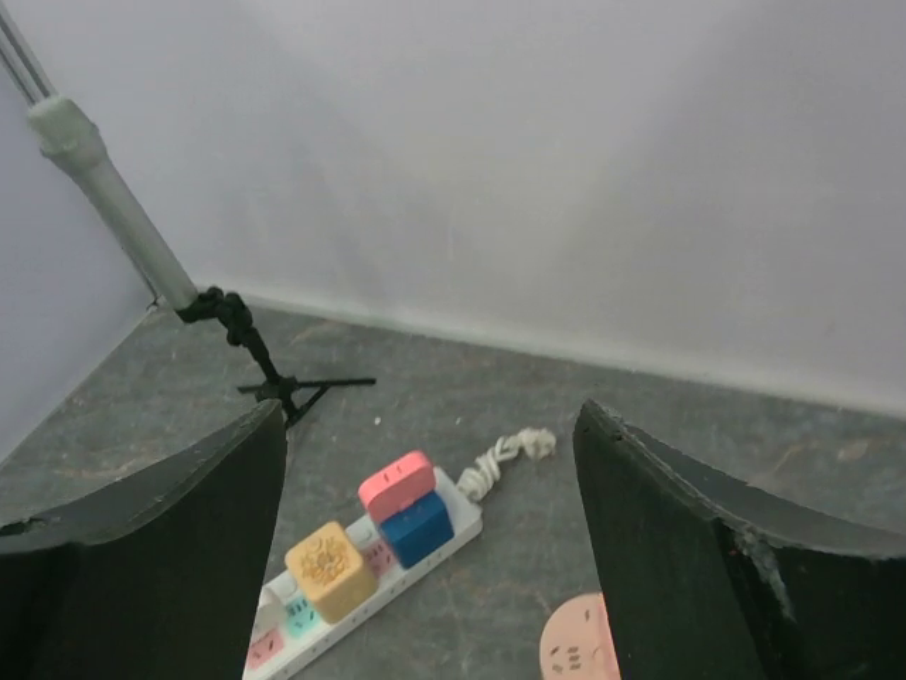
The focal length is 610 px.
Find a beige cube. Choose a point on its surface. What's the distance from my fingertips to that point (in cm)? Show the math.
Where the fingertips would meet: at (429, 411), depth ≈ 15.0 cm
Beige cube: at (324, 560), depth ≈ 52.1 cm
Ahead = object depth - fingertip depth = 52.1 - 15.0 = 37.1 cm
Right of the fingertips ≈ -9.3 cm
Down from the fingertips ≈ 16.9 cm
Distance = √(ahead² + right² + down²) = √(37.1² + (-9.3)² + 16.9²) = 41.8 cm
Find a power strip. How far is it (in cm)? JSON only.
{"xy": [295, 643], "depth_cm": 53.2}
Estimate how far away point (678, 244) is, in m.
0.61
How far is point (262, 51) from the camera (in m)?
0.66
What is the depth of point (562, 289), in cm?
71.1
